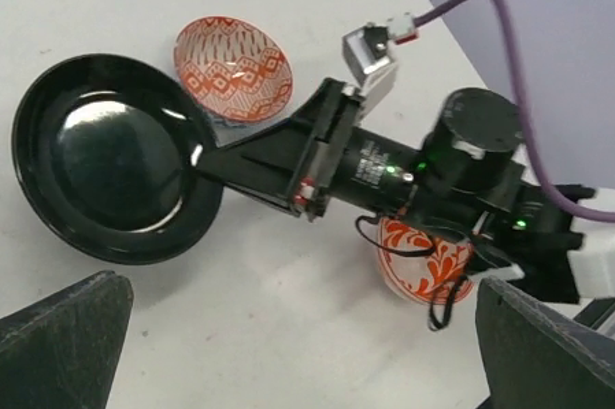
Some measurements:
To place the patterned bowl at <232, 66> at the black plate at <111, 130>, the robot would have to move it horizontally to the left in the image.
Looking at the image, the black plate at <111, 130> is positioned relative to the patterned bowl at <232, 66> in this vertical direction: down.
